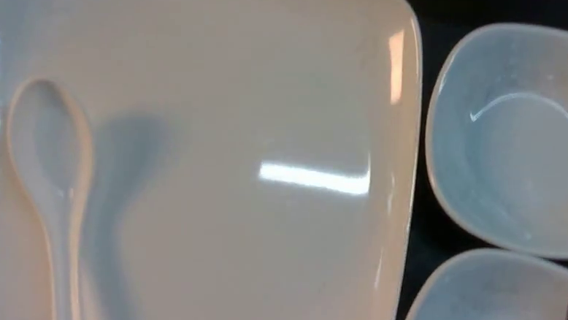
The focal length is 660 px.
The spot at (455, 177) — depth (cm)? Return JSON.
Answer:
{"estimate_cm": 35.2}
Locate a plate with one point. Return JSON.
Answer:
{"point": [195, 152]}
